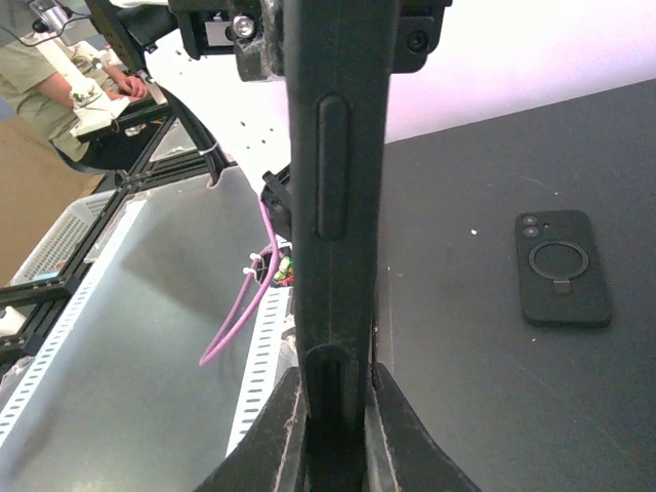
### Where along the depth axis is the slab at pixel x=565, y=269, counting from the camera? Roughly is fine.
About 41 cm.

### Where along the depth axis is the spot at x=115, y=237, counting from the camera? Roughly is fine.
About 79 cm.

### Where along the depth axis is the spot at x=551, y=108, counting from the camera? Roughly is fine.
About 61 cm.

### Where along the depth axis is the spot at x=399, y=297, counting from the camera? Roughly is fine.
About 47 cm.

### Where along the depth axis is the spot at x=163, y=82, counting from the camera? Roughly is fine.
About 44 cm.

### Where along the depth axis is the spot at x=212, y=431, counting from the camera? Roughly is fine.
About 42 cm.

